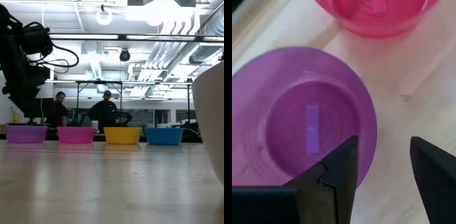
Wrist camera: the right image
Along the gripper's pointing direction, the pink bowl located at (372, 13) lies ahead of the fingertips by 11.4 cm.
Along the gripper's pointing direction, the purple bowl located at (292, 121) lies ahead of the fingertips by 7.0 cm.
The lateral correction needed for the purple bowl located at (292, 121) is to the left.
